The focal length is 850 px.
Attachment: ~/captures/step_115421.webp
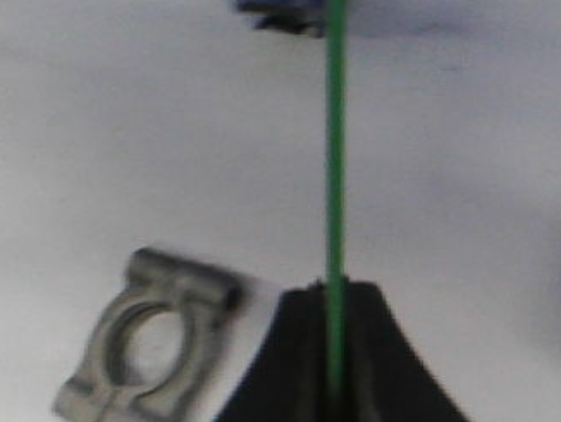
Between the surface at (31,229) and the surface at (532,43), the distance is 18 centimetres.
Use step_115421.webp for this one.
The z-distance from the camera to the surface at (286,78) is 28 centimetres.
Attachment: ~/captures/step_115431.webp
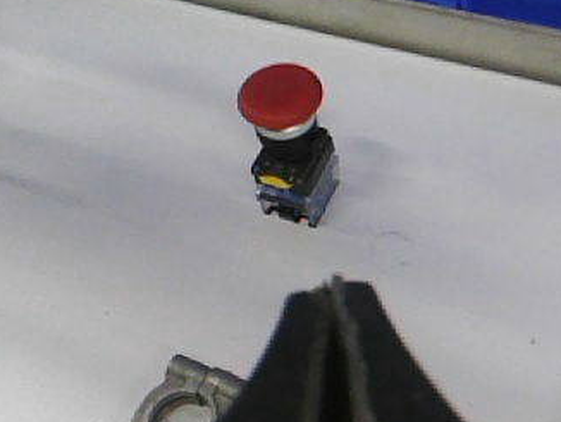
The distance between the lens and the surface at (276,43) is 50 centimetres.
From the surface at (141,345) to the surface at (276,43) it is 20 centimetres.
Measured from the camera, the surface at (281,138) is 37 centimetres away.
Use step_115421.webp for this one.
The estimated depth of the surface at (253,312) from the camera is 26 centimetres.
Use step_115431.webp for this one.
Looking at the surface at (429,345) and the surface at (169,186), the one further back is the surface at (169,186).
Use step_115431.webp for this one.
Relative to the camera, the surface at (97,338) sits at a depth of 40 centimetres.
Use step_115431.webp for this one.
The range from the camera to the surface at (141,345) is 39 centimetres.
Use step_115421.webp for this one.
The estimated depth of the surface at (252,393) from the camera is 9 centimetres.
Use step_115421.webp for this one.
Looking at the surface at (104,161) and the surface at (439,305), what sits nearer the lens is the surface at (439,305).
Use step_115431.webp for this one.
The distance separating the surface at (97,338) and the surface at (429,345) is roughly 15 centimetres.
